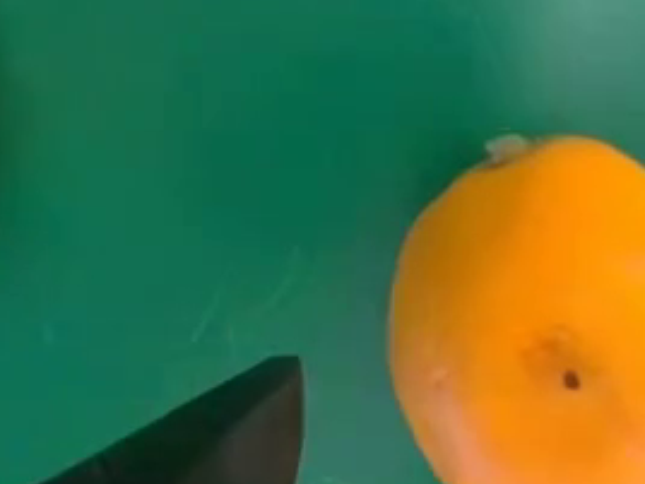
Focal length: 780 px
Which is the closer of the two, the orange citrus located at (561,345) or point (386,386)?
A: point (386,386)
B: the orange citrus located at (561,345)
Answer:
B
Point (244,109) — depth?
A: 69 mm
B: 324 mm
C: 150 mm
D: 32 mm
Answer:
C
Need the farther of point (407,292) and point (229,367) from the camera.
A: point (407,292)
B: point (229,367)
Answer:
B
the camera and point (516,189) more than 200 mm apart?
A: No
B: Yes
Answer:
A
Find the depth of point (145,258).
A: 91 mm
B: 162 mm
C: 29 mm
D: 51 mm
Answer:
B
